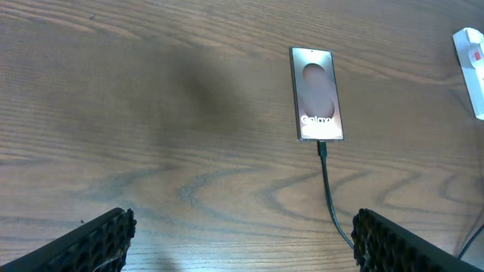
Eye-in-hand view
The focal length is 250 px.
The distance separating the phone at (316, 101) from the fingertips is 34cm.
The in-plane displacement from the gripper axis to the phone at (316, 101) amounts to 12cm right and 5cm down.
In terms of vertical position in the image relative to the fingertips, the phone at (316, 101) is further up.
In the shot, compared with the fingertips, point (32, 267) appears lower.
